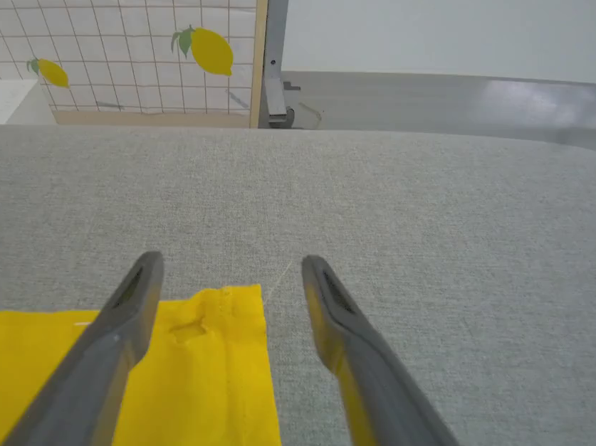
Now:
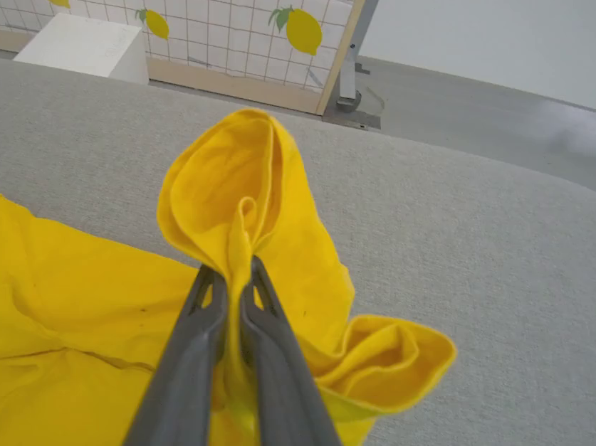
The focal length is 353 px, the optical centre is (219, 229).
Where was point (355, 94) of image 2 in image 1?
[286, 110]
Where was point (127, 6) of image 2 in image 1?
[16, 60]
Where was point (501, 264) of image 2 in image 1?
[509, 281]
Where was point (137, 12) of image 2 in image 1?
[29, 63]
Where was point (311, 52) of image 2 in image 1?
[226, 72]
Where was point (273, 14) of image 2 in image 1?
[173, 39]
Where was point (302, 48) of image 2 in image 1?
[215, 70]
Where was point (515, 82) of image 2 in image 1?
[450, 68]
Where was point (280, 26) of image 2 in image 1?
[185, 50]
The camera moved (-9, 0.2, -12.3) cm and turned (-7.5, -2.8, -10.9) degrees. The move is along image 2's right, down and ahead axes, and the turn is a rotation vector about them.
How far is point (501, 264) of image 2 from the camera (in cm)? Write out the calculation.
Same point in image 1: (509, 281)
Lens distortion: small
With the camera's turn undone = (509, 281) rotated by (7.5, 2.8, 10.9) degrees = (521, 292)
Disparity in y = 292 - 264 = 28 px
Pixels from centre = 292 - 229 = 63 px
Depth = (focal length · move down - pixels from centre · move ahead) / disparity = (353 · 0.2 - 63 · (-12.3)) / 28 = (70.6 - (-774.9)) / 28 = 845.5 / 28 = 30.2 cm
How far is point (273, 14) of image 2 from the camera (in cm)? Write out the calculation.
Same point in image 1: (173, 39)
Lens distortion: small
With the camera's turn undone = (173, 39) rotated by (7.5, 2.8, 10.9) degrees = (232, -29)
Disparity in y = -29 - 14 = -43 px
Pixels from centre = -29 - 229 = -258 px
Depth = (focal length · move down - pixels from centre · move ahead) / disparity = (353 · 0.2 - (-258) · (-12.3)) / (-43) = (70.6 - 3173.4) / (-43) = -3102.8 / (-43) = 72.2 cm
